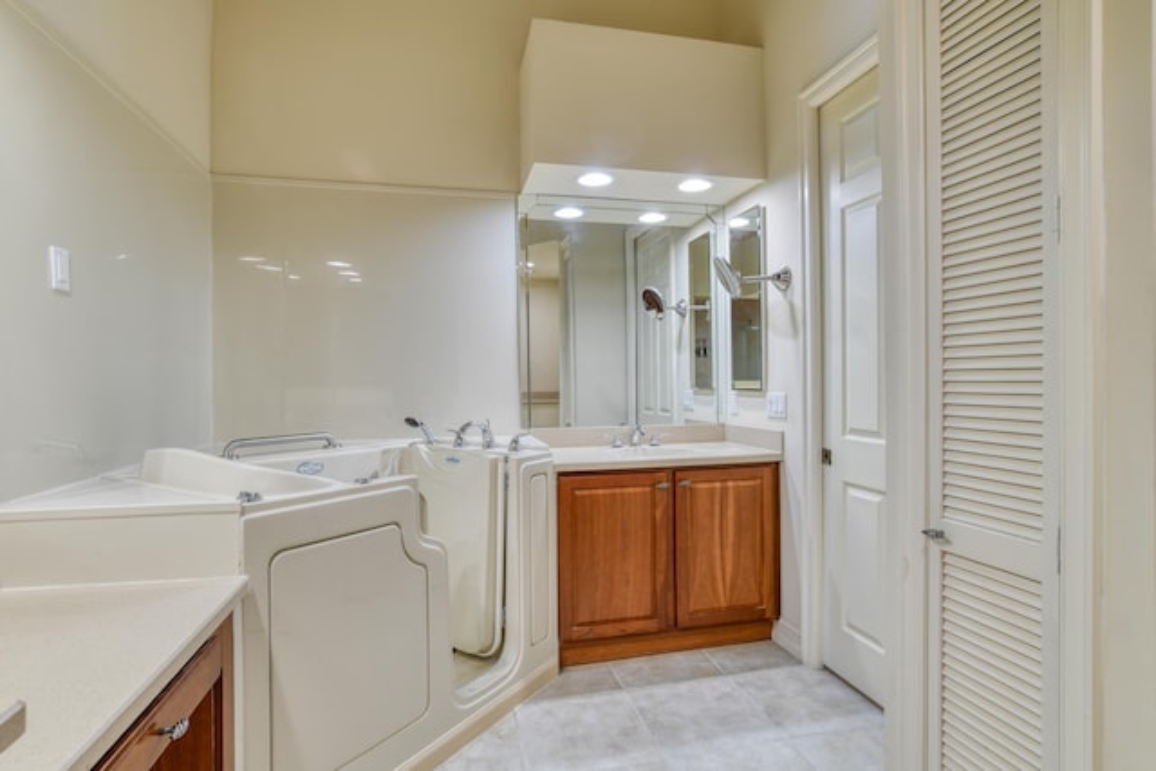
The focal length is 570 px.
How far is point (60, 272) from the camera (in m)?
1.481
